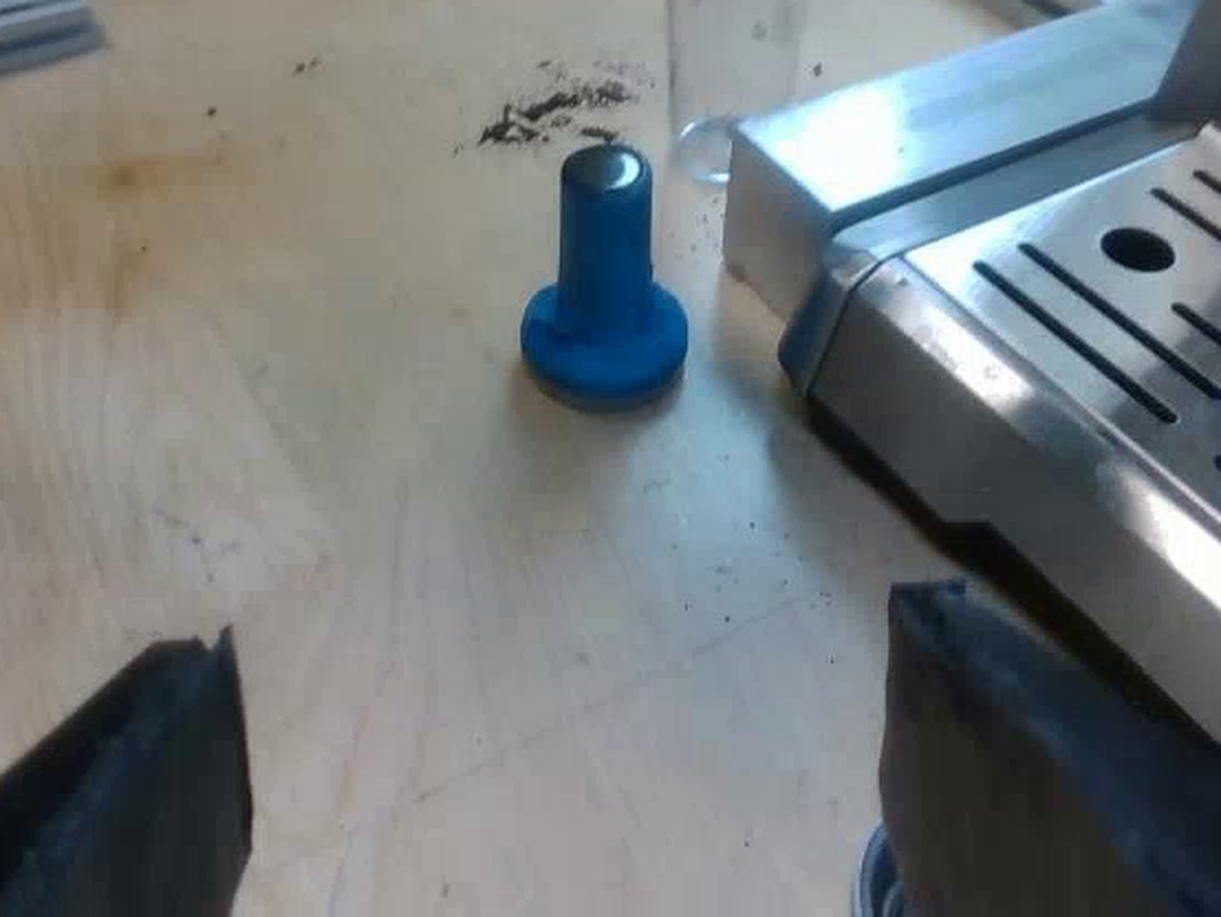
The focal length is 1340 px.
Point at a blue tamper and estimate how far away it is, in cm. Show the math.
Position in the image: (600, 331)
Edges: (603, 146), (603, 408)
Apparent size = 408 - 146 = 262 px
Physical size ≈ 7.6 cm
Distance from the camera = focal length · physical size / apparent size = 1340 · 7.6 / 262 = 38.9 cm
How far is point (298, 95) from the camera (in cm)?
52.3
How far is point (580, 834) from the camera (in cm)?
30.1
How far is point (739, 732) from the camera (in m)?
0.318
